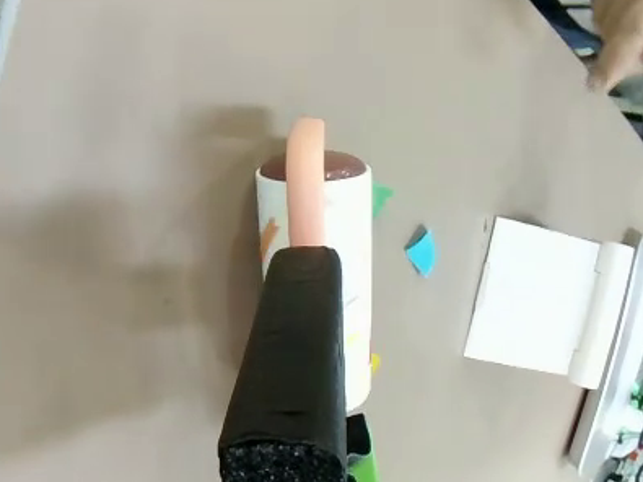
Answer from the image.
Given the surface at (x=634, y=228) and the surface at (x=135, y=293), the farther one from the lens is the surface at (x=634, y=228).
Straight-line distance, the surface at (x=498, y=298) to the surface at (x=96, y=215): 30.4 centimeters.
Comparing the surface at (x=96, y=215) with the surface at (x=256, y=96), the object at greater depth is the surface at (x=256, y=96).
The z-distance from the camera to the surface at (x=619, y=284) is 39.5 centimeters.
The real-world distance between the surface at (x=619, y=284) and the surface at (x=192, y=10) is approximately 34.8 centimeters.
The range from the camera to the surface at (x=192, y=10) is 19.8 centimeters.
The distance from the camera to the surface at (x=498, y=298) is 40.9 centimeters.
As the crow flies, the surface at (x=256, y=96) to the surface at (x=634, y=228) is 74.6 centimeters.
